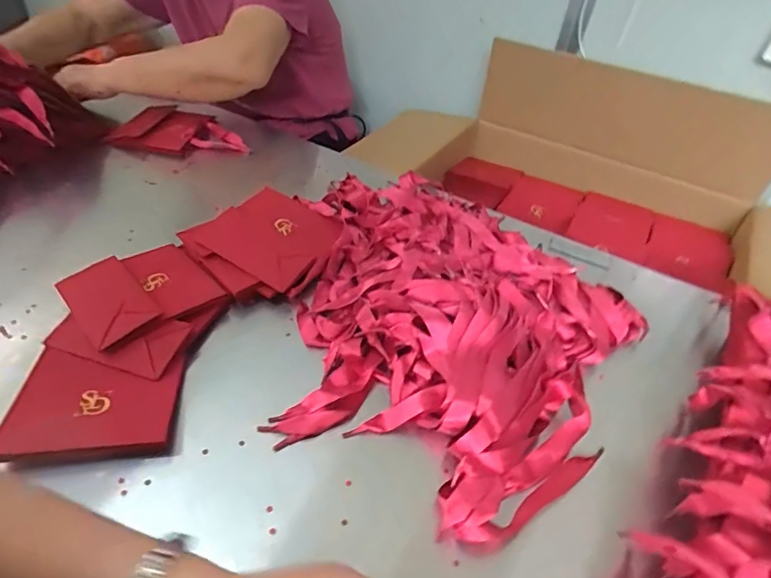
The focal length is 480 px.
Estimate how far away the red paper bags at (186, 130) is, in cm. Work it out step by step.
Opposite edges: (107, 134), (250, 150)
True span ≈ 24.9 cm
Span in the image = √((250 - 107)² + (150 - 134)²) = 144 px
Distance from the camera = focal length × true span / span in the image = 480 × 24.9 / 144 = 83.0 cm
